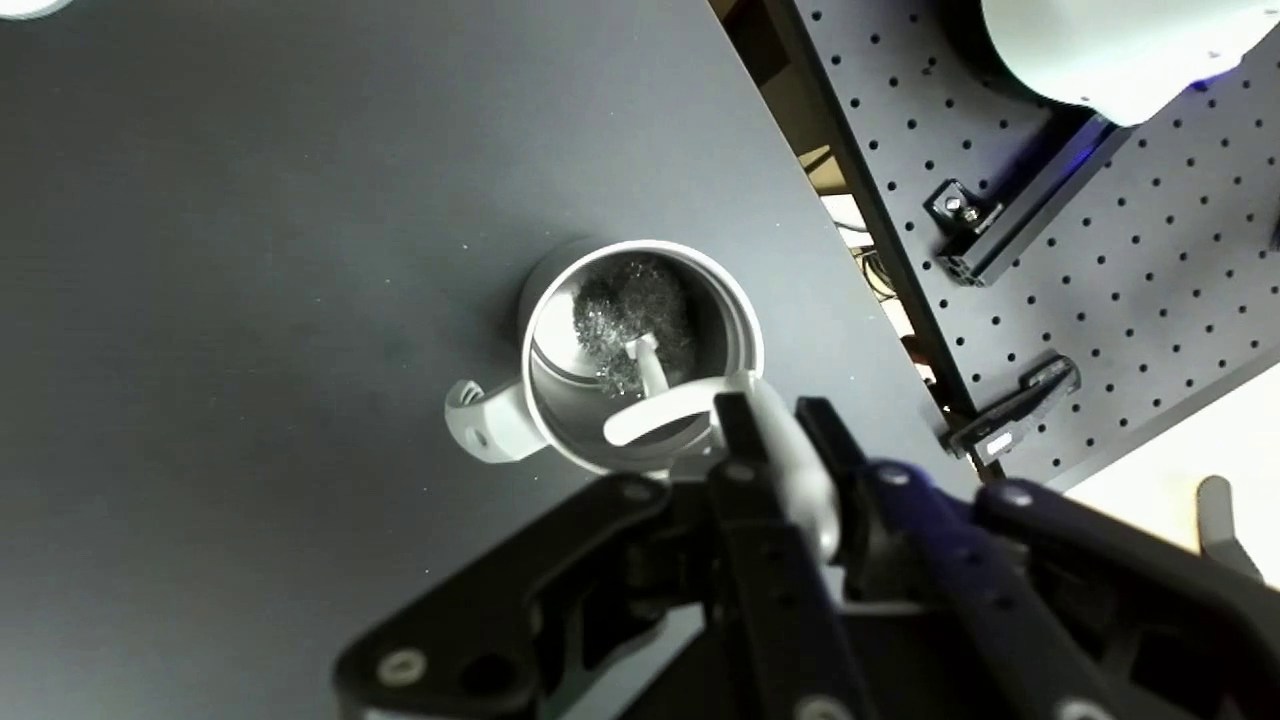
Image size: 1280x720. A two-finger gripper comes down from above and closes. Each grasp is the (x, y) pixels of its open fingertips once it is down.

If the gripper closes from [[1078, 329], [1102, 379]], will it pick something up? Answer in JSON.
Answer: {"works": false, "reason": "misses"}

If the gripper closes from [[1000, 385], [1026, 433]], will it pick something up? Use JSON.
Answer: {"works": true}

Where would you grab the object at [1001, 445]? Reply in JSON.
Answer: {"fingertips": [[1003, 371], [1028, 448]]}

